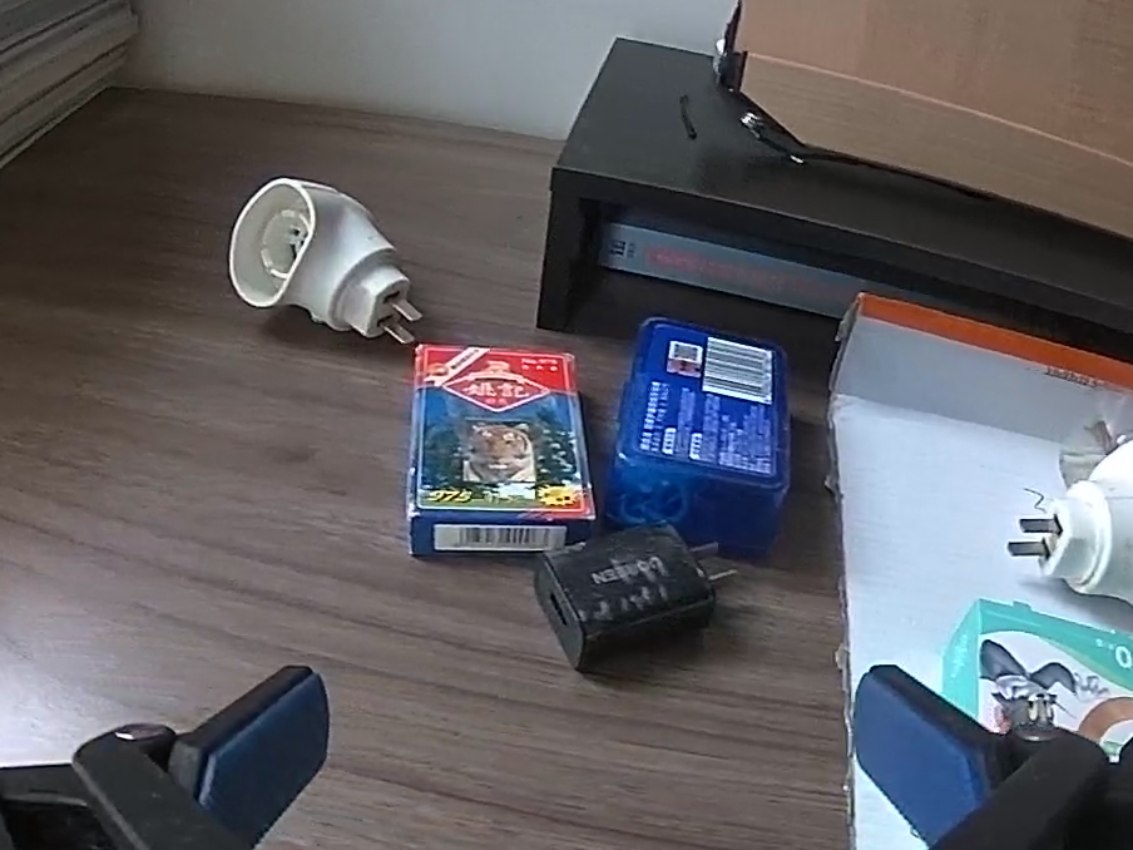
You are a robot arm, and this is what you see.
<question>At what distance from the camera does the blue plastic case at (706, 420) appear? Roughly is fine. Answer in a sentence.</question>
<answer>The blue plastic case at (706, 420) has a depth from the camera of 32 centimeters.</answer>
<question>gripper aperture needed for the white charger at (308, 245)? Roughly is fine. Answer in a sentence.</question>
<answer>The width across the white charger at (308, 245) works out to 5 centimeters.</answer>
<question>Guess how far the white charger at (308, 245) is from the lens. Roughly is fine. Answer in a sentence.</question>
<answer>The white charger at (308, 245) sits 34 centimeters from the camera.</answer>
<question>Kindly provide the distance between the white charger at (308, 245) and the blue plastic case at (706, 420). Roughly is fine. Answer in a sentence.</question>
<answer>The Euclidean distance from the white charger at (308, 245) to the blue plastic case at (706, 420) measures 17 centimeters.</answer>
